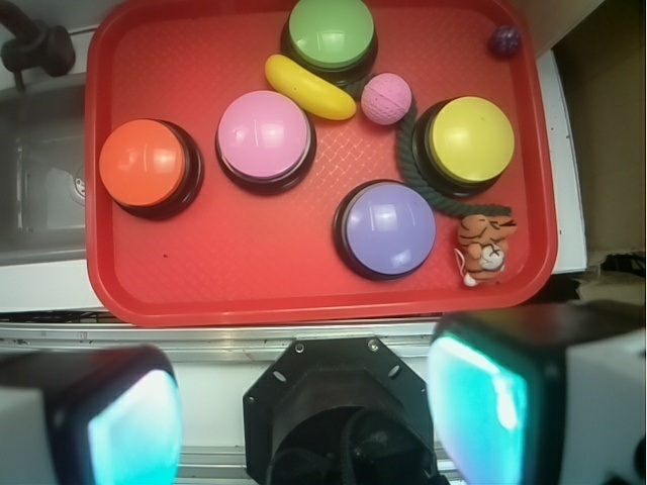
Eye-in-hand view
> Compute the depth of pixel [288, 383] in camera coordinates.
0.273 m
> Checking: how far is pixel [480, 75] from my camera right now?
0.300 m
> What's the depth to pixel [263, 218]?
0.300 m
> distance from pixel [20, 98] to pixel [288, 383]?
0.381 m
